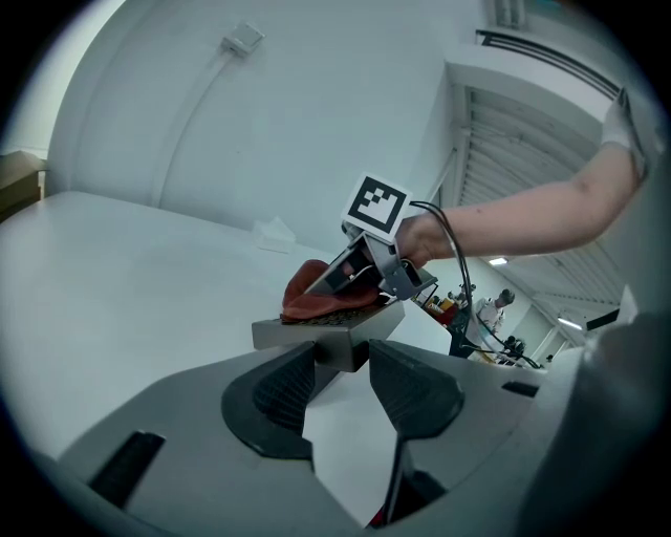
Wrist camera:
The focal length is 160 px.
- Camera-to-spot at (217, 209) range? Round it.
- That's 41cm.
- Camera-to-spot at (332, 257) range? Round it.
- That's 68cm.
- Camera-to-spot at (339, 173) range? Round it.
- That's 65cm.
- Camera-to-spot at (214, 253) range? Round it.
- That's 27cm.
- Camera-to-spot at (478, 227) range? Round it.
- That's 15cm.
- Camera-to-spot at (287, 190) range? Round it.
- That's 55cm.
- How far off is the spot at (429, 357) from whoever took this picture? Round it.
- Roughly 6cm from the viewpoint.
